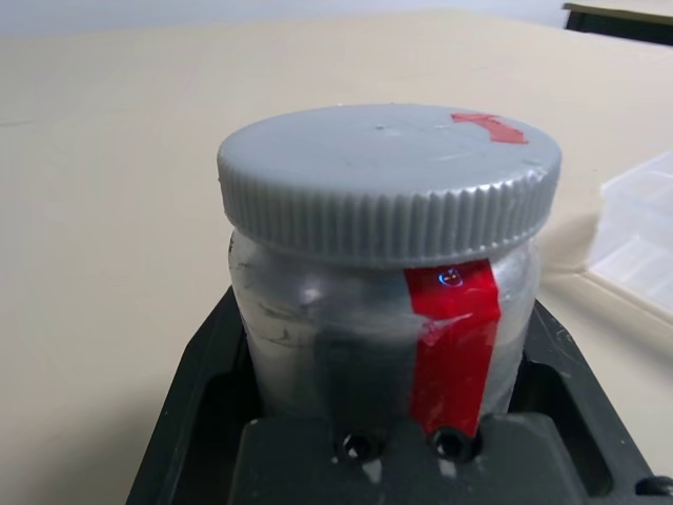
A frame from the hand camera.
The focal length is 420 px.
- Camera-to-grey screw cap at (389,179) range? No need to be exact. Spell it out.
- six centimetres
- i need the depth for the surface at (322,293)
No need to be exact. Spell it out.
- six centimetres
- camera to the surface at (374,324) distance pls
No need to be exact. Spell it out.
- six centimetres
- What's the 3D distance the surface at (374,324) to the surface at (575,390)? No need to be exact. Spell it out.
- four centimetres
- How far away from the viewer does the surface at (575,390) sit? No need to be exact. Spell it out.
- seven centimetres
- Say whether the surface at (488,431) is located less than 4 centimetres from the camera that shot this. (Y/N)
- N
